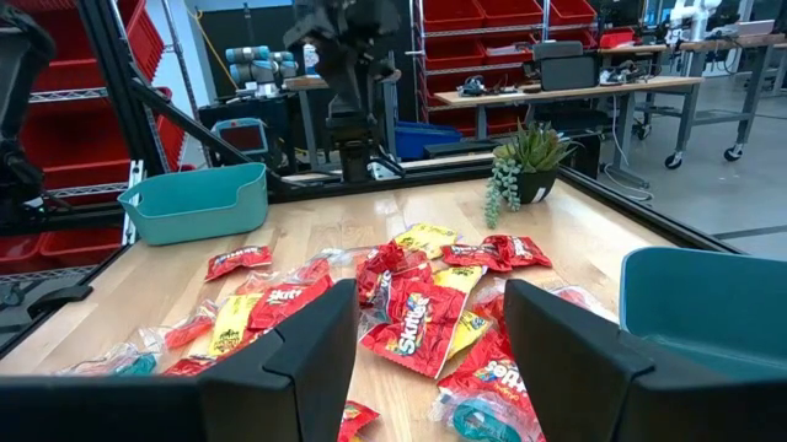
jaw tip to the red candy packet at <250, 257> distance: 446 mm
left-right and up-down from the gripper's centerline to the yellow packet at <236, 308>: 167 mm to the left, then 158 mm down
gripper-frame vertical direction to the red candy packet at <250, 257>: down
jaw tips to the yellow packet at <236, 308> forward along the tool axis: 240 mm
